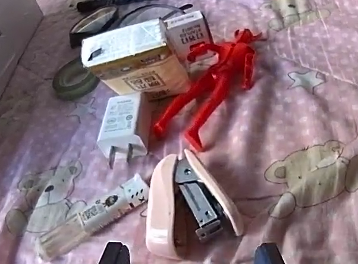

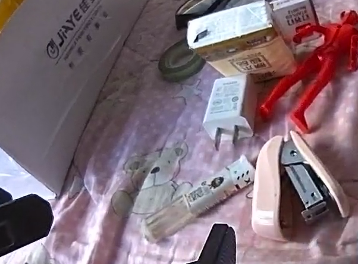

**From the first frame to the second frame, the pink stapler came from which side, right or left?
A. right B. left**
B.

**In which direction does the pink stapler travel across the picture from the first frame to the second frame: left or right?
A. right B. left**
A.

